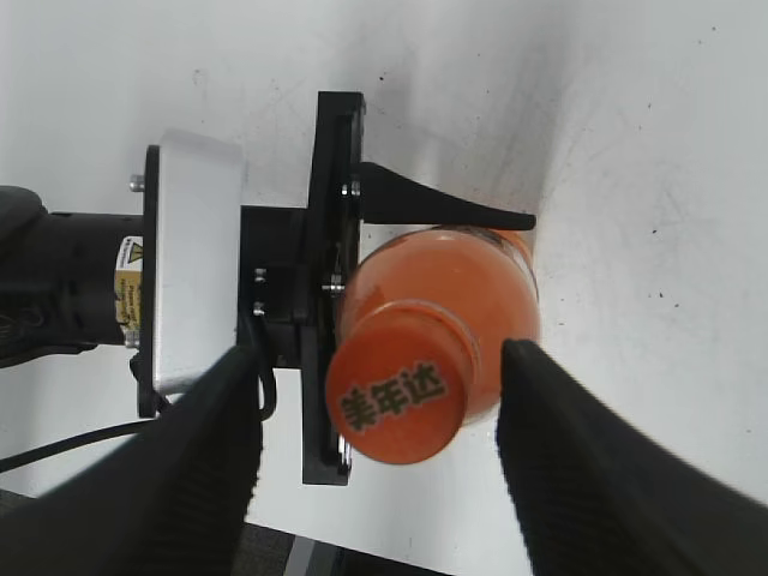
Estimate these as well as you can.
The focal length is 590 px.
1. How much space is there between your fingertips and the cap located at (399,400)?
Around 11 millimetres to the cap located at (399,400).
